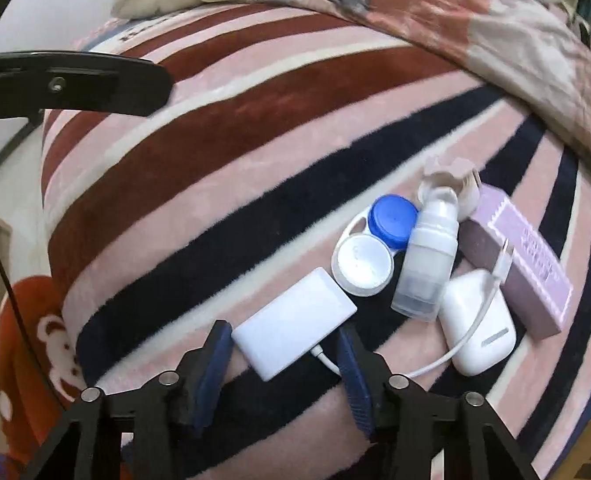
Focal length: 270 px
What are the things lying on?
They are lying on a soft striped fabric surface.
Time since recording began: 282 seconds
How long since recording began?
It has been 282 seconds since recording began.
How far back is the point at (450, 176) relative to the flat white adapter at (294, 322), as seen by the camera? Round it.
2 centimeters.
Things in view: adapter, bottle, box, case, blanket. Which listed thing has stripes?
Blanket
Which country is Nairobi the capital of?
Nairobi is the capital of Kenya.
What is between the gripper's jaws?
A flat white adapter
